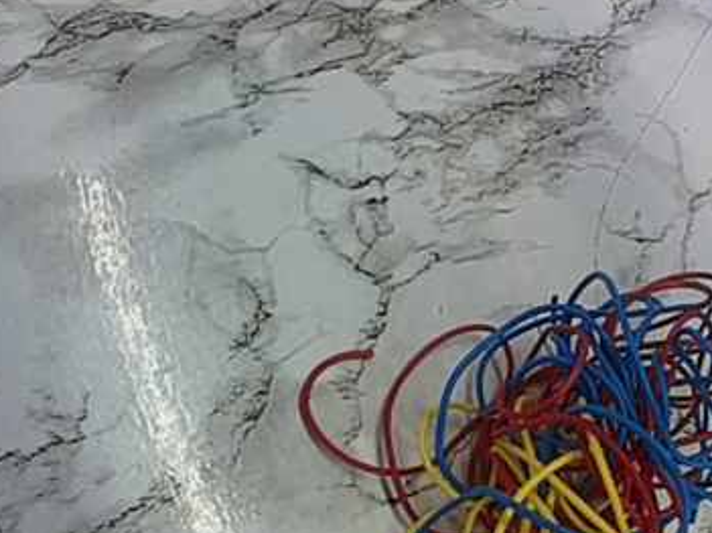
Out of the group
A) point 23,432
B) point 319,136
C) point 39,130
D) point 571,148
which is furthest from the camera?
point 571,148

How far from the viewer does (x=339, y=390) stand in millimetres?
179

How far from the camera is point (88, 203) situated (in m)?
0.174

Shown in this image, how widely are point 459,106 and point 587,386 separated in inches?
4.23

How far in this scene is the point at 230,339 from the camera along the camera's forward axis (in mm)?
174

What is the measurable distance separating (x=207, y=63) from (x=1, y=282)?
0.089 m

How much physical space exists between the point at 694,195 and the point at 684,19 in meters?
0.106

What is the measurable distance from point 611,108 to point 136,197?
18.1cm

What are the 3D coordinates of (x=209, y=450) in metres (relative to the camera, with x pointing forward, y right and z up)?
(0.163, -0.036, -0.045)

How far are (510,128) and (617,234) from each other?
5.3 cm

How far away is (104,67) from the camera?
18.8 centimetres

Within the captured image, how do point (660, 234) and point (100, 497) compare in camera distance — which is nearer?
point (100, 497)

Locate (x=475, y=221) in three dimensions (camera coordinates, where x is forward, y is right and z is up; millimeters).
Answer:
(212, 37, 14)

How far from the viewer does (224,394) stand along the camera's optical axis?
0.555 feet

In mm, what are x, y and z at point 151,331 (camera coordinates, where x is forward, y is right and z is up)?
(168, -52, -16)

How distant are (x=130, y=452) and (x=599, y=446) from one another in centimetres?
11.3

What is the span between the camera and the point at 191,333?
0.172m

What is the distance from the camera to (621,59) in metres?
0.266

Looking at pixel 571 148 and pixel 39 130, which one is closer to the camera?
pixel 39 130

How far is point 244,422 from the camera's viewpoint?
0.552ft

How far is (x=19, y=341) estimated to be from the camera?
15.6 centimetres

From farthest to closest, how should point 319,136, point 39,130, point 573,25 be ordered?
1. point 573,25
2. point 319,136
3. point 39,130

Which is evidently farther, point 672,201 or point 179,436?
point 672,201
